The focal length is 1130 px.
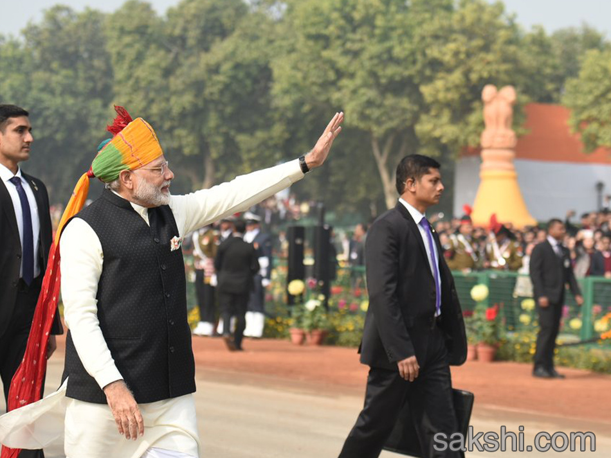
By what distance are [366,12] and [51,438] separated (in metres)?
50.9

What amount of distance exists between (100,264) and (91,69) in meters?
77.5

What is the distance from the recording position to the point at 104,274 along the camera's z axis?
4.03 m

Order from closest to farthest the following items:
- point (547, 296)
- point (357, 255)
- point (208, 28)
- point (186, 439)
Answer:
1. point (186, 439)
2. point (547, 296)
3. point (357, 255)
4. point (208, 28)

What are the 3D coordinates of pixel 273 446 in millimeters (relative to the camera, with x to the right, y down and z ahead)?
(-240, 1607, 8364)

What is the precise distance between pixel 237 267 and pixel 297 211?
91.9 feet

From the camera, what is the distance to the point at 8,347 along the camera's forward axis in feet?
18.3

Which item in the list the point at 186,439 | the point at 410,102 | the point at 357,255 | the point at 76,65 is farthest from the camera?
the point at 76,65

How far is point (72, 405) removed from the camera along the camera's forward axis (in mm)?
4056

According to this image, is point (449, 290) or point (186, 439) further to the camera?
point (449, 290)

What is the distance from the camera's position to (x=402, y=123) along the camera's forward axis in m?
52.7

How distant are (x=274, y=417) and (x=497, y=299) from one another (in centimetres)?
653

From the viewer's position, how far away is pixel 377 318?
5695mm

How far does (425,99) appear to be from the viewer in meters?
51.4

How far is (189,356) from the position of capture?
4135mm

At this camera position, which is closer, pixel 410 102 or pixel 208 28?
pixel 410 102

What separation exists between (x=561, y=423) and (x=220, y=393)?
353 centimetres

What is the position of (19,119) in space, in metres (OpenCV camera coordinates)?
(-1.41, -0.54, 5.60)

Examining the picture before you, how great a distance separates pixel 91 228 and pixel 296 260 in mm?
14258

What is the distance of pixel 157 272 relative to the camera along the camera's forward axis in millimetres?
4051

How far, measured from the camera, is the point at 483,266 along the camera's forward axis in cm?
1905

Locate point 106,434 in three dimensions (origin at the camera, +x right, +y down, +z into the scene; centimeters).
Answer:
(-70, 72, 398)

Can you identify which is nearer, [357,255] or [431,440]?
[431,440]
